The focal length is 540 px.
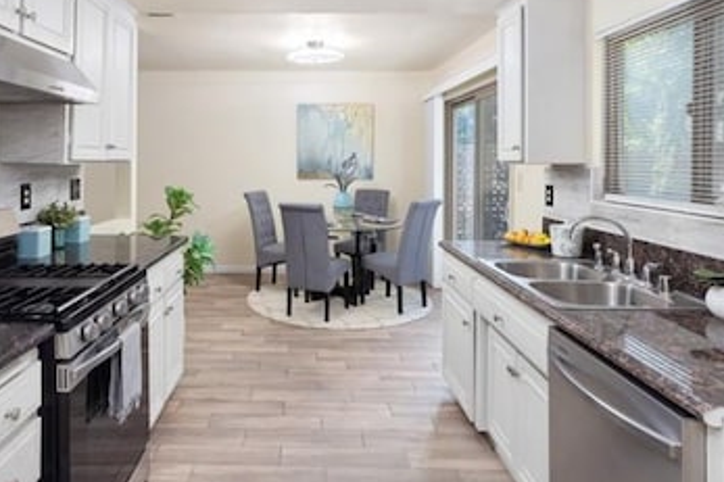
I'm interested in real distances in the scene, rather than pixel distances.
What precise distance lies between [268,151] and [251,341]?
2.85 m

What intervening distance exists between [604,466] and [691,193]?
1338 millimetres

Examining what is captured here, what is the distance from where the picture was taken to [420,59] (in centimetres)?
554

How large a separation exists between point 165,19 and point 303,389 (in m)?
2.81

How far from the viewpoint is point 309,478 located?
97.2 inches

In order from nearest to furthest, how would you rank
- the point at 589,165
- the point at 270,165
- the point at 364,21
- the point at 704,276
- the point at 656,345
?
the point at 656,345, the point at 704,276, the point at 589,165, the point at 364,21, the point at 270,165

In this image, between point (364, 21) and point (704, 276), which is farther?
point (364, 21)

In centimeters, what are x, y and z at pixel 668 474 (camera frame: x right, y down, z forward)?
(66, 50, 136)

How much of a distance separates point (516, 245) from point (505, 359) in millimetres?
1013

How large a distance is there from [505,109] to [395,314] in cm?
236

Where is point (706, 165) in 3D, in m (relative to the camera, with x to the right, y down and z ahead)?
(1.35, -0.32, 2.33)

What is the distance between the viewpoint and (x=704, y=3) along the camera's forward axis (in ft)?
7.42

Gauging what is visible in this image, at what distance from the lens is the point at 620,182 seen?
9.45ft

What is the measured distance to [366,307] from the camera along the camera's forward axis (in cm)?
519

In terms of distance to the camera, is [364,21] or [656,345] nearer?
[656,345]

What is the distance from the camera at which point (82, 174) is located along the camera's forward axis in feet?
10.2

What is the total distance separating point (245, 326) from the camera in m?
4.48

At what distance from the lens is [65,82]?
6.23ft

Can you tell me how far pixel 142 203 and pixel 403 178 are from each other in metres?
3.17

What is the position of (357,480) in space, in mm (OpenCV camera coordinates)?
(-45, 1021, 2488)

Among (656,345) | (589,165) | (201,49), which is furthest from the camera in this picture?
(201,49)

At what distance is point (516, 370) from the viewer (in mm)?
2294

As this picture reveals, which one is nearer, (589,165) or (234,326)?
(589,165)
